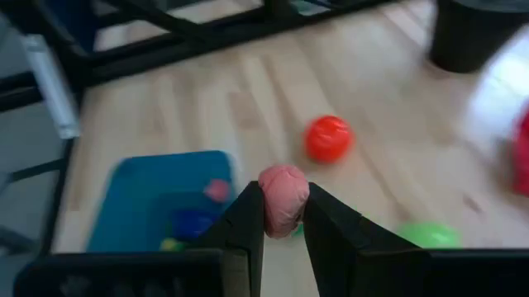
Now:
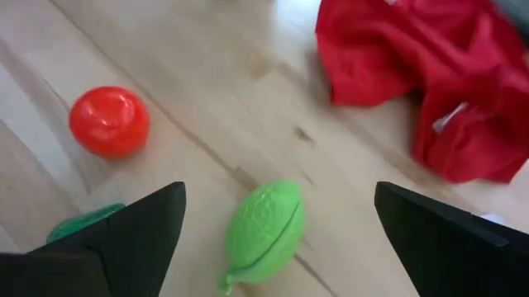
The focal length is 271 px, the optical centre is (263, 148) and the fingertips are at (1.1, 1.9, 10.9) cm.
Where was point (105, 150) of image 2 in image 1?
[316, 153]
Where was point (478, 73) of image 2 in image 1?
out of view
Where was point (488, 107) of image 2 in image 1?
out of view
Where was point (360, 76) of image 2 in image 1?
out of view
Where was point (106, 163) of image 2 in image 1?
[308, 163]
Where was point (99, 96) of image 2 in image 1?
[327, 120]
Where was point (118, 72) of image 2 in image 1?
[335, 112]
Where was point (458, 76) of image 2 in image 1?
out of view
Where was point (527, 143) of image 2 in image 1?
out of view
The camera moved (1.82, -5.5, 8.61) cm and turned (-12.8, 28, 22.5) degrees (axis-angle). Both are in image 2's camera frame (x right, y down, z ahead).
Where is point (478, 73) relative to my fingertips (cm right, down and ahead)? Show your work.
Same point in image 1: out of view, so can't triangulate
Depth ~ 21.7 cm
Right of the camera ~ 17.6 cm
Down from the camera ~ -6.1 cm
From the fingertips = (right, down, depth) - fingertips = (17.6, -6.1, 21.7) - (1.1, 1.9, 10.9) = (16.5, -8.0, 10.8) cm
Between the fingers? no
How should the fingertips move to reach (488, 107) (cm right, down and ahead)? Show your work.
Same point in image 1: out of view, so can't triangulate
Depth ~ 22.1 cm
Right of the camera ~ 18.7 cm
Down from the camera ~ -3.4 cm
From the fingertips = (right, down, depth) - fingertips = (18.7, -3.4, 22.1) - (1.1, 1.9, 10.9) = (17.6, -5.3, 11.2) cm
Between the fingers? no
